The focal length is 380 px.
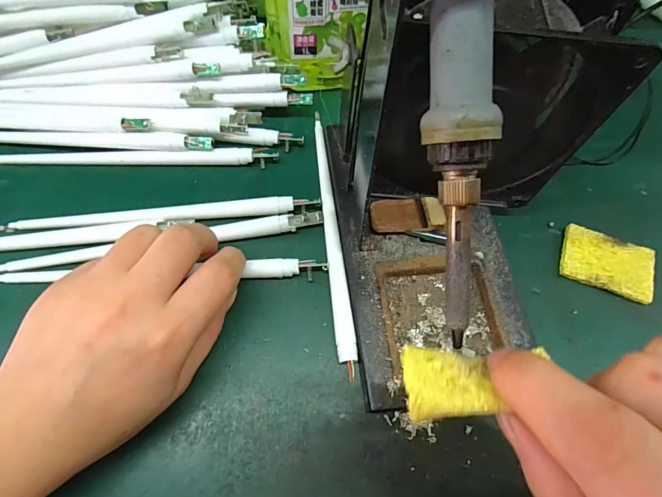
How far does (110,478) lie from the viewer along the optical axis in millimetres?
190

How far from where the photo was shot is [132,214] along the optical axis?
0.795ft

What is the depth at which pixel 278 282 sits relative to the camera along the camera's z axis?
0.238 m

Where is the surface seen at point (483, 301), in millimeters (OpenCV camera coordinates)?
(93, 32, 230)

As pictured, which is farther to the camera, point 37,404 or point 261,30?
point 261,30

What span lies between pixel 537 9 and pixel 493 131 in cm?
8.7

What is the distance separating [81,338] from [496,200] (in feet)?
0.800

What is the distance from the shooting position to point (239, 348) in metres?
0.220

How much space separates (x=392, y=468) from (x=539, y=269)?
0.508ft

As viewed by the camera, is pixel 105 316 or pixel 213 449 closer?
pixel 105 316

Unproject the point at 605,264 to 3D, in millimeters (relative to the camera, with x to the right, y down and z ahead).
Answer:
(178, 10, 244)

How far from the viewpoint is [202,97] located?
27.4 centimetres

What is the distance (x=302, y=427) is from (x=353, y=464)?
3.3cm

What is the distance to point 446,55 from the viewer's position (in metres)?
0.107

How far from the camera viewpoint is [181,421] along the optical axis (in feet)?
0.667

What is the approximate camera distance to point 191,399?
208 millimetres

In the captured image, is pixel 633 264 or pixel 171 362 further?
pixel 633 264

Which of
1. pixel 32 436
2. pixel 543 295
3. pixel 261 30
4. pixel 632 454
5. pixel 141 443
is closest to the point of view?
pixel 632 454

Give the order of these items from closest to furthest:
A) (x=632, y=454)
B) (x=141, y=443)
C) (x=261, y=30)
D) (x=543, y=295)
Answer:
(x=632, y=454), (x=141, y=443), (x=543, y=295), (x=261, y=30)

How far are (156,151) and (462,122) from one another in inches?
8.97

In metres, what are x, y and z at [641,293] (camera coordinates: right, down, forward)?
(0.195, 0.028, 0.236)

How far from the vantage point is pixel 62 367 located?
0.160 metres

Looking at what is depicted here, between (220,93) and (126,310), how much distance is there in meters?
0.177
